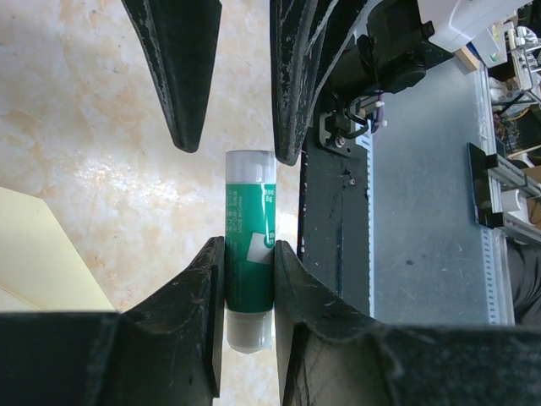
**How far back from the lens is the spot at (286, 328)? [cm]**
approximately 9.7 cm

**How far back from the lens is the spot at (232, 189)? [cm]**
approximately 13.4 cm

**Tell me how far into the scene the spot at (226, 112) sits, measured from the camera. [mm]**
approximately 372 mm

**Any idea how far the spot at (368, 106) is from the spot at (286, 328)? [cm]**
approximately 47.9 cm

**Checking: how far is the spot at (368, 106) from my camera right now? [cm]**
approximately 52.5 cm

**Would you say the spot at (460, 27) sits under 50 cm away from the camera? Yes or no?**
yes

